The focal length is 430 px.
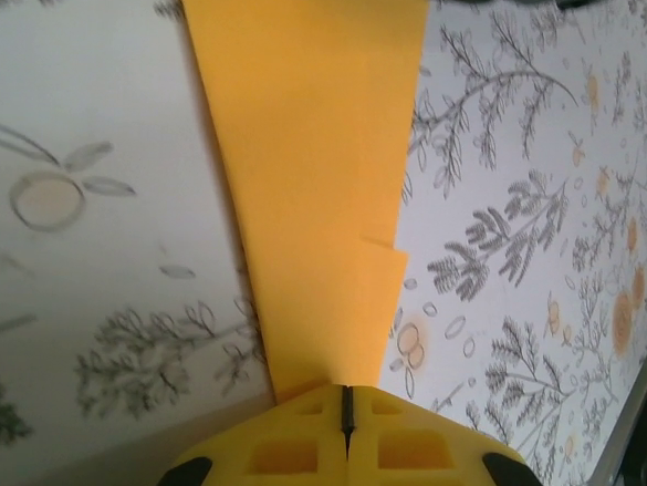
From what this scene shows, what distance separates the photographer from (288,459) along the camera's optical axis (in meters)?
0.07

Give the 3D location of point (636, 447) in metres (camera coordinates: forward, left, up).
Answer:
(0.267, -0.203, -0.133)

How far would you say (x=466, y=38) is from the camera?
133mm

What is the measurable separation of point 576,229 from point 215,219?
182 mm

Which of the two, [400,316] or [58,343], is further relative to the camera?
[400,316]

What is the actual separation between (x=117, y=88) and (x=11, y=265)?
0.099 ft

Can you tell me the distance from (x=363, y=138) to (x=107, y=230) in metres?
0.06

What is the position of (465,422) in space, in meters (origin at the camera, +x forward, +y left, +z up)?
(0.135, -0.045, -0.057)

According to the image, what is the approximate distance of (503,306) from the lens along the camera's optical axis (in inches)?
5.95

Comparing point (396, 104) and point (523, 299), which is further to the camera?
point (523, 299)

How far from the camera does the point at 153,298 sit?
7.2cm

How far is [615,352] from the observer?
242mm

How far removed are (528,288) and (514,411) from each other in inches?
1.84

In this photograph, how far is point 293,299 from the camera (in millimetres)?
86

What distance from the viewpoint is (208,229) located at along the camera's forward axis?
0.255 ft

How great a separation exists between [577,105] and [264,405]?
19.5cm

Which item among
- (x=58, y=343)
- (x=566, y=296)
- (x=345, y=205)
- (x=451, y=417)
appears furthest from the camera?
(x=566, y=296)

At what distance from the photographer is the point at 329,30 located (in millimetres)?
91

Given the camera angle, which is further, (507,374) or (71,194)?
(507,374)

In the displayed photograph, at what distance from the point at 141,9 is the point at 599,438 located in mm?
279

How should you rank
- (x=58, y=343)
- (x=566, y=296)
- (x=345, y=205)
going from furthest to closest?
(x=566, y=296) → (x=345, y=205) → (x=58, y=343)

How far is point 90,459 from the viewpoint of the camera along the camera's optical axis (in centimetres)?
6.5

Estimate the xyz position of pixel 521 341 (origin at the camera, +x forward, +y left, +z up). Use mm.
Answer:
(161, -76, -38)
